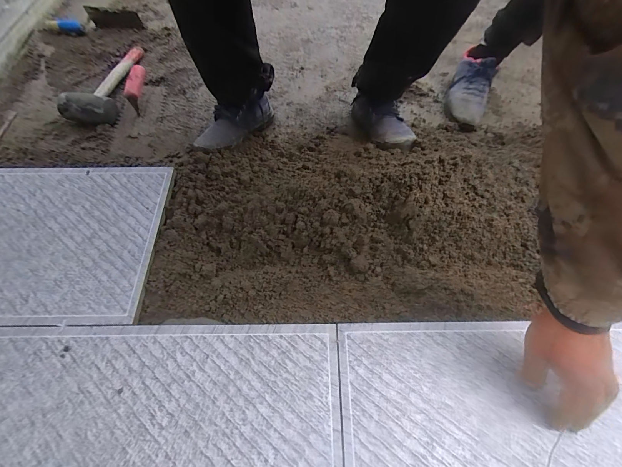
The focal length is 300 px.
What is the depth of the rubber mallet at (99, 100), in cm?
84.3
